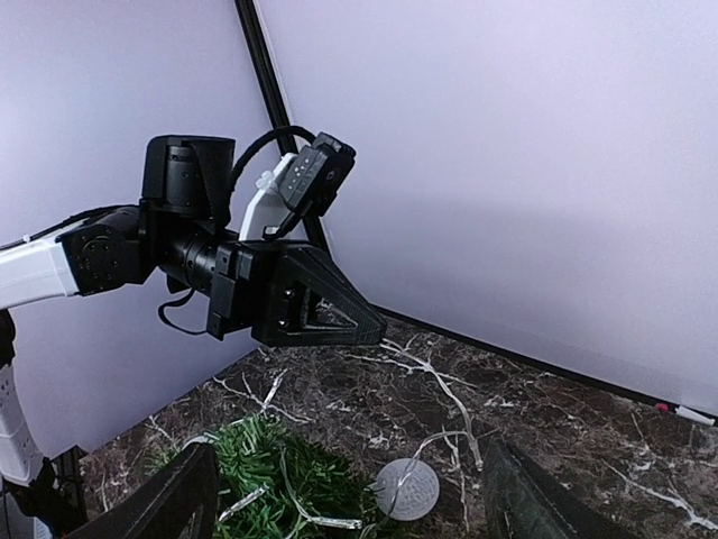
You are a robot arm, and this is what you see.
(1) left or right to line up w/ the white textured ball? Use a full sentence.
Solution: The white textured ball is positioned to the gripper's right.
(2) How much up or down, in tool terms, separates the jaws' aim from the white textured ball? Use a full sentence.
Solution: Looking through the wrist camera, the vertical separation between the gripper's forward line and the white textured ball is 0.160 meters down.
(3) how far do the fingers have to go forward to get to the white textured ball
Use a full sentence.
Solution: Along where the gripper points, the separation between its tips and the white textured ball is 0.084 meters.
